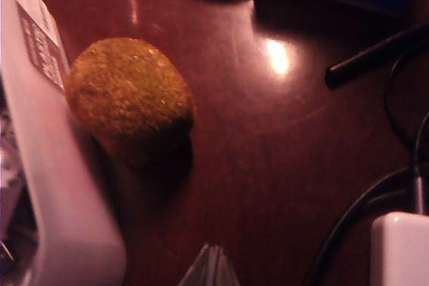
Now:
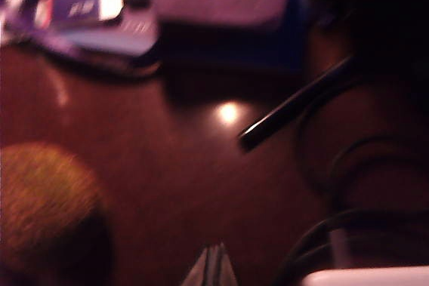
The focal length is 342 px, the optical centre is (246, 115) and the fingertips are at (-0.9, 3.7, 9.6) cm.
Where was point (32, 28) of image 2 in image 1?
out of view
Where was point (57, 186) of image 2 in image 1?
[158, 82]
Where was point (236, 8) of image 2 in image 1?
out of view
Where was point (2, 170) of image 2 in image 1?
[106, 58]
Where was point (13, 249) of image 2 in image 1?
[114, 132]
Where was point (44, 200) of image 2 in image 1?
[145, 92]
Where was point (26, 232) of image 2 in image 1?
[128, 118]
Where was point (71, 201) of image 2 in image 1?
[170, 98]
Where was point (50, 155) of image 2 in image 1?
[152, 51]
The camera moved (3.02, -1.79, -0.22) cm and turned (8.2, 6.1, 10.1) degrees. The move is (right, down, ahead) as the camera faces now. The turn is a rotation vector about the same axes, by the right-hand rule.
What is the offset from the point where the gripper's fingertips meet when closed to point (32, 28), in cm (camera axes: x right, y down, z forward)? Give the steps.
Match in image 1: out of view, so can't triangulate
Estimated depth ≈ 27.9 cm
Right of the camera ≈ -17.2 cm
Down from the camera ≈ -7.1 cm
From the fingertips = (right, down, depth) - fingertips = (-17.2, -7.1, 27.9) - (-0.9, 3.7, 9.6) = (-16.3, -10.8, 18.3) cm
Between the fingers? no
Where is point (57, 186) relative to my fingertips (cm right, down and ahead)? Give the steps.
Match in image 1: (158, 82)
Lens distortion: small
With the camera's turn undone = (158, 82) rotated by (-8.2, -6.1, -10.1) degrees = (118, 150)
Shift in x = 118 - 57 = 61 px
Pixels from centre = 118 - 246 = -128 px
Depth = (focal length × move right - pixels from centre × move ahead) / shift = (342 × 3.02 - (-128) × (-0.22)) / 61 = (1032.84 - 28.16) / 61 = 1004.68 / 61 = 16.5 cm
Right of the camera ≈ -9.0 cm
Down from the camera ≈ 3.4 cm
From the fingertips = (right, down, depth) - fingertips = (-9.0, 3.4, 16.5) - (-0.9, 3.7, 9.6) = (-8.1, -0.3, 6.9) cm
Between the fingers? no
